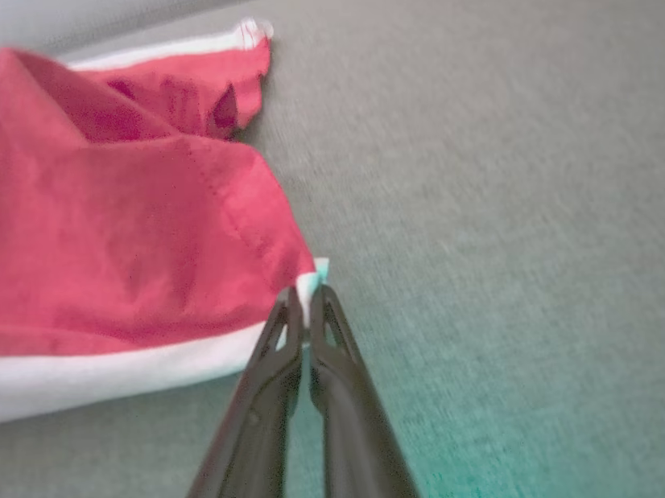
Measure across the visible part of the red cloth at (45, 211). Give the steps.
Real size ≈ 8.7 cm
Edge pixels: (40, 57), (50, 354)
Size in pixels = √((50 - 40)² + (354 - 57)²) = 297 px
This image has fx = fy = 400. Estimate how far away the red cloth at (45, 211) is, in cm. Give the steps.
Depth = focal length × real size / size in pixels = 400 × 8.7 / 297 = 11.7 cm
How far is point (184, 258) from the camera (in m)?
0.113
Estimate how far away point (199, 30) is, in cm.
28.1
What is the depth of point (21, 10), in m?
0.493
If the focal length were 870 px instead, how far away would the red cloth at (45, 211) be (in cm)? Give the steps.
Depth = focal length × real size / size in pixels = 870 × 8.7 / 297 = 25.5 cm
